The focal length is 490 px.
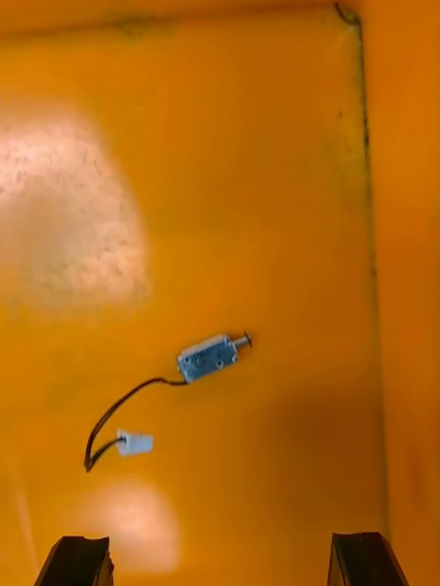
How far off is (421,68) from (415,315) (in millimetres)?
75

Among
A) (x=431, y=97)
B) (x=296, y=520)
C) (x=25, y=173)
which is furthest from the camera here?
(x=296, y=520)

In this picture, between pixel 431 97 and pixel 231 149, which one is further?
pixel 231 149

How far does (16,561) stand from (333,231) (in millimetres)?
186

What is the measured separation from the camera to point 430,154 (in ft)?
0.46

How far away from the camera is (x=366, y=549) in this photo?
90 millimetres

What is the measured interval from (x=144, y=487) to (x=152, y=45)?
16.7cm

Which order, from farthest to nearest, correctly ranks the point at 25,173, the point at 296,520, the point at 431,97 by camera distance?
1. the point at 296,520
2. the point at 25,173
3. the point at 431,97

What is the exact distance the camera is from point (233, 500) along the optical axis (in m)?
0.20

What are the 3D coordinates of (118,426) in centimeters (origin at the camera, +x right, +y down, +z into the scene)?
(-4.0, 5.3, 19.1)

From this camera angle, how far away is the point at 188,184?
0.18 meters

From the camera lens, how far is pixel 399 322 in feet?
0.58

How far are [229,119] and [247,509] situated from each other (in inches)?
6.08

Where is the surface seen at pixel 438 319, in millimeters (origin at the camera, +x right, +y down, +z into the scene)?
(66, 8, 147)

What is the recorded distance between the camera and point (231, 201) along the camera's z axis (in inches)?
7.15

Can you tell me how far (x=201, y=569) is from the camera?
0.663 ft

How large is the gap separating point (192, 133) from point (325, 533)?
0.562 ft

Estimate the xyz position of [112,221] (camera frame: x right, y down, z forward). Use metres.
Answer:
(-0.039, -0.026, 0.180)

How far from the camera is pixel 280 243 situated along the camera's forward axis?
185mm

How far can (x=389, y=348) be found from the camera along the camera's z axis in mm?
186

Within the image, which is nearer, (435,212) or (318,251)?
(435,212)

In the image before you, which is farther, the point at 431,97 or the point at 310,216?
the point at 310,216

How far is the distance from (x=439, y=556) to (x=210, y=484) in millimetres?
88
